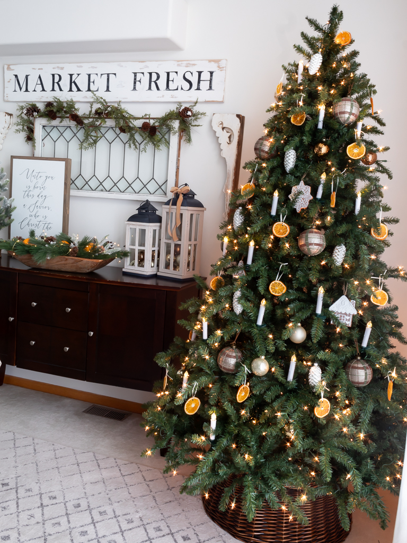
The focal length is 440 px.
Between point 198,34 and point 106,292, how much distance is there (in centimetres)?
158

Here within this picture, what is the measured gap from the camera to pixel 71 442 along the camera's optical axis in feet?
7.76

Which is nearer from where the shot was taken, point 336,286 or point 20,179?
point 336,286

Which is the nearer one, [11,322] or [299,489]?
[299,489]

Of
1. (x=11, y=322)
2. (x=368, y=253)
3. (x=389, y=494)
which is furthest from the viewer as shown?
(x=11, y=322)

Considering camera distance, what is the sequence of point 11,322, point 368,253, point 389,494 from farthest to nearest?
point 11,322 > point 389,494 > point 368,253

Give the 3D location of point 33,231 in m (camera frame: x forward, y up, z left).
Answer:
(2.60, 0.24, 1.01)

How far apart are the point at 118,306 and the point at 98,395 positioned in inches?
34.1

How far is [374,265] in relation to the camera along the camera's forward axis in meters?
1.67

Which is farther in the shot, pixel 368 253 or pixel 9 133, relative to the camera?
pixel 9 133

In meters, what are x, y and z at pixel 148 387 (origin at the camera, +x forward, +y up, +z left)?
(2.33, -0.62, 0.29)

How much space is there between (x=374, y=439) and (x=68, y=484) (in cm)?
136

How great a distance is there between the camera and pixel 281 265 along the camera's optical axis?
164 cm

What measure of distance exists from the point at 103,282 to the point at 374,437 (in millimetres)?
1466

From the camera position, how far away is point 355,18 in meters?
2.25

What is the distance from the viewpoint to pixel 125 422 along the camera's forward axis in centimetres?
263

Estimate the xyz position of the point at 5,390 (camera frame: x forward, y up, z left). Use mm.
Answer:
(2990, -810, 1354)

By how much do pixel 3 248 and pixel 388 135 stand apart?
216 centimetres

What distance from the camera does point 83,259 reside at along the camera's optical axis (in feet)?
7.89

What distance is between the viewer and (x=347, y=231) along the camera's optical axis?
1.61 meters

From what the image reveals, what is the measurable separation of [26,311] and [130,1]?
1.83 metres

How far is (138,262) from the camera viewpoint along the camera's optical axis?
2.46 metres

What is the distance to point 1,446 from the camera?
2279mm
